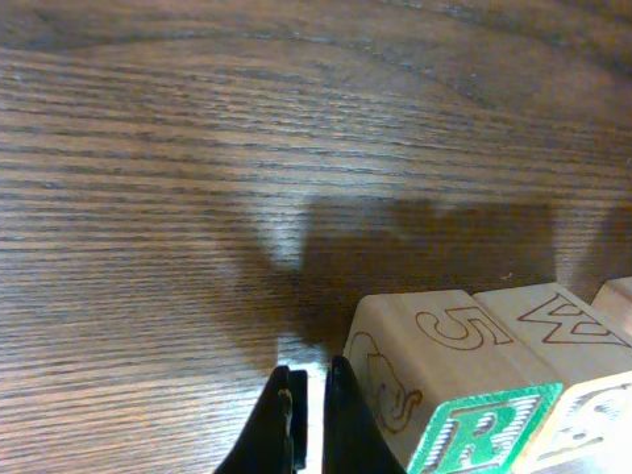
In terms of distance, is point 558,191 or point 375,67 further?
point 558,191

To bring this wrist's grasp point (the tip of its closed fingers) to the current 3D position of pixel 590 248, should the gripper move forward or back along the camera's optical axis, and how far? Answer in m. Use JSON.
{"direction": "forward", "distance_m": 0.023}

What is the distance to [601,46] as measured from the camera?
0.086 m

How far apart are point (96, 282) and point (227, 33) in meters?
0.047

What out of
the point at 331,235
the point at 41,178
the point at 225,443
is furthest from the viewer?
the point at 225,443

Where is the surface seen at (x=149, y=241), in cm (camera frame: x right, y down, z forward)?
(-2.9, 0.1, 7.3)

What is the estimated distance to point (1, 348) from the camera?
73 millimetres

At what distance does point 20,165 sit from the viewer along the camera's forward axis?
6.0 centimetres

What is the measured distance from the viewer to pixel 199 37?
0.061 metres

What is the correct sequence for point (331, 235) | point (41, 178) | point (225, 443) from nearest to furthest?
1. point (41, 178)
2. point (331, 235)
3. point (225, 443)

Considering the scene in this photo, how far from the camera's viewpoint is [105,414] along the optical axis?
88 millimetres

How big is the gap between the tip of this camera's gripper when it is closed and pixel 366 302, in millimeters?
25

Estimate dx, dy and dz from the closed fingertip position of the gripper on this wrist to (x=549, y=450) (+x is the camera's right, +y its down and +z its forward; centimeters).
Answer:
(5.6, 1.3, 0.0)

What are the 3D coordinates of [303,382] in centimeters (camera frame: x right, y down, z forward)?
(-0.2, 2.8, 8.1)

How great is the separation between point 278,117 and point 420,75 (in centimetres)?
2.7

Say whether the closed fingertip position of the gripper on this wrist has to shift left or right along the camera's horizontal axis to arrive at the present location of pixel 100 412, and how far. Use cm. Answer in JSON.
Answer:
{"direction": "left", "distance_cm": 4.0}

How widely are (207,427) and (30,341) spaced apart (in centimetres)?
4.5

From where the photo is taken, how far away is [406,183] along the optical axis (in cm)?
8.6

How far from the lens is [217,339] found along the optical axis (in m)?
0.089

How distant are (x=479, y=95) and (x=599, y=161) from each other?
42 millimetres

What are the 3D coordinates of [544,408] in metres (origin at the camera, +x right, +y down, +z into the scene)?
(0.045, 0.034, 0.085)

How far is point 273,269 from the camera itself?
85mm

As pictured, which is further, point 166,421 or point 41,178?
point 166,421

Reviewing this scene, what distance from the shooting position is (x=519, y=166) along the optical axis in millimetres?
95

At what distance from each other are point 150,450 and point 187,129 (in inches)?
3.01

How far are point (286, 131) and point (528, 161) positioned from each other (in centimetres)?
5.6
